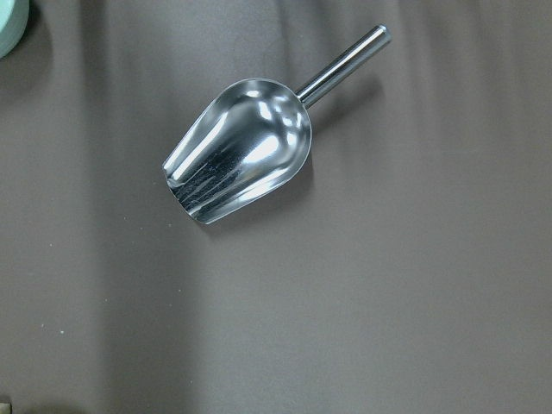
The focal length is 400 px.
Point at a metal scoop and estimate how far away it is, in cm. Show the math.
Location: (242, 160)
Edges: (246, 79), (310, 144)
Size in pixels = sqrt((310 - 246)^2 + (144 - 79)^2) = 91 px
Physical size ≈ 7.9 cm
Distance = focal length * physical size / size in pixels = 400 * 7.9 / 91 = 34.7 cm
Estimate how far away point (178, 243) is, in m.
0.378
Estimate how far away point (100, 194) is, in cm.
37.9
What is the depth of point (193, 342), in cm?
37.4
